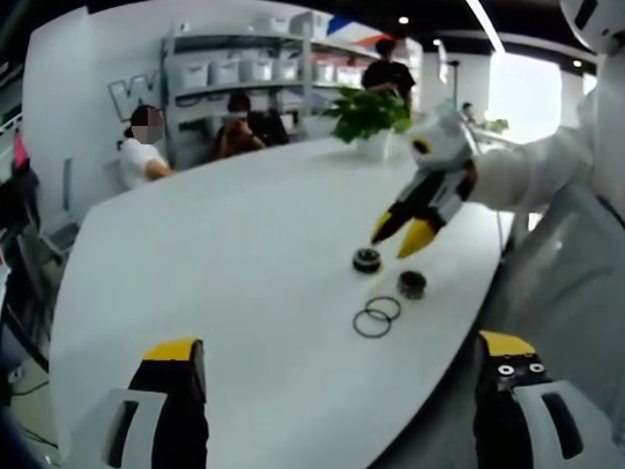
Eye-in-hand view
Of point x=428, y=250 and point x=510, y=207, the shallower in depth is point x=510, y=207.
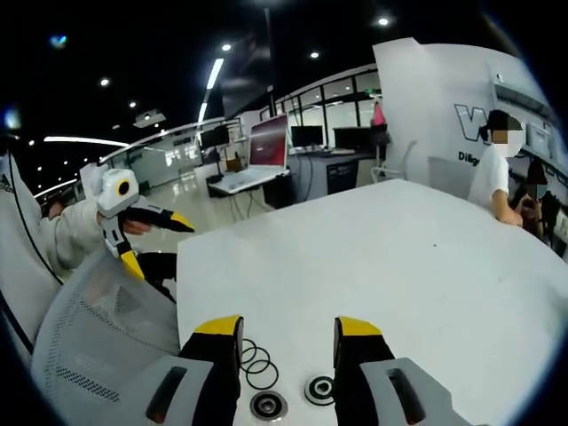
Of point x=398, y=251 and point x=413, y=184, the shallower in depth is point x=398, y=251.
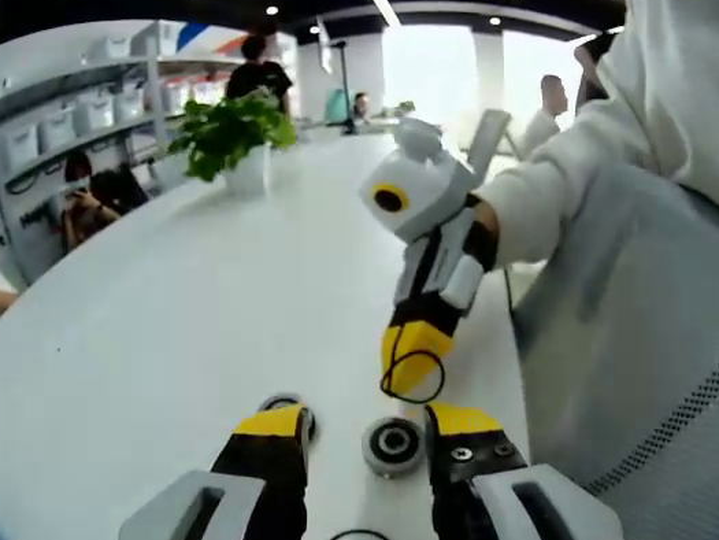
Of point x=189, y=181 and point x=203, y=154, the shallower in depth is point x=203, y=154.
